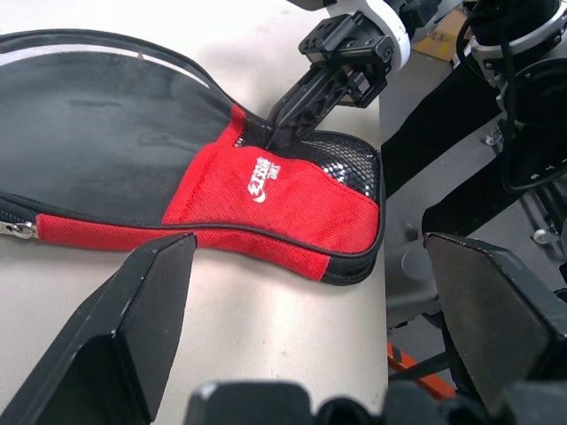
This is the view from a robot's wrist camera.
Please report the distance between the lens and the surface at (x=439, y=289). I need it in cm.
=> 9.7 cm
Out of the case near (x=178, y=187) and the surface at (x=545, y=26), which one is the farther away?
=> the surface at (x=545, y=26)
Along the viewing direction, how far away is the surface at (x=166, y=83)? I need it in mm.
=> 255 mm
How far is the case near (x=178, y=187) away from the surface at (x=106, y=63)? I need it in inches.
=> 5.1 in
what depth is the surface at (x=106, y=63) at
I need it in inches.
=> 9.8 in
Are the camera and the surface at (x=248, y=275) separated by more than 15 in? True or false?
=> false
